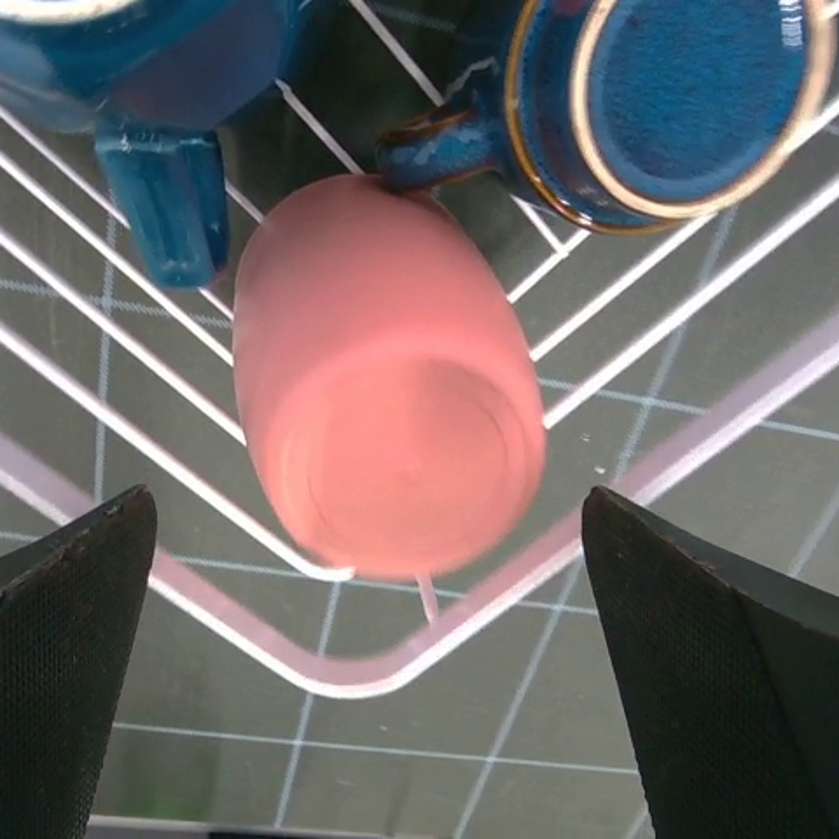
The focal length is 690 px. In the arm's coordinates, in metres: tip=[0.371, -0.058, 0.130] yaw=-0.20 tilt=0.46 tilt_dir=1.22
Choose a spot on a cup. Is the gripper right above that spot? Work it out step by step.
Cup: pixel (388, 401)
Spot straight below the gripper: (369, 507)
Gap right in the image ≈ 0.003 m
Gap up in the image ≈ 0.031 m
Image right, in the arm's axes = (cos(yaw), sin(yaw)) = (cos(-0.20), sin(-0.20)) = (0.980, -0.199)
Image up, in the arm's axes = (-sin(yaw), cos(yaw)) = (0.199, 0.980)
Move = gap right · image right + gap up · image up = 0.003 · (0.980, -0.199) + 0.031 · (0.199, 0.980) = (0.009, 0.030) m
Target = tip + move = (0.371, -0.058) + (0.009, 0.030) = (0.380, -0.028) m
Distance to move = √(0.009² + 0.030²) = 0.031 m
Lined up (within 0.02 m)? 0.031 ≥ 0.02, so no
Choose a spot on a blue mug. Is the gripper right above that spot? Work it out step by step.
Blue mug: pixel (624, 114)
Spot straight below the gripper: (369, 507)
Gap right in the image ≈ 0.048 m
Gap up in the image ≈ 0.079 m
Image right, in the arm's axes = (cos(yaw), sin(yaw)) = (cos(-0.20), sin(-0.20)) = (0.980, -0.199)
Image up, in the arm's axes = (-sin(yaw), cos(yaw)) = (0.199, 0.980)
Move = gap right · image right + gap up · image up = 0.048 · (0.980, -0.199) + 0.079 · (0.199, 0.980) = (0.063, 0.068) m
Target = tip + move = (0.371, -0.058) + (0.063, 0.068) = (0.434, 0.010) m
Distance to move = √(0.063² + 0.068²) = 0.093 m
Lined up (within 0.02 m)? 0.093 ≥ 0.02, so no
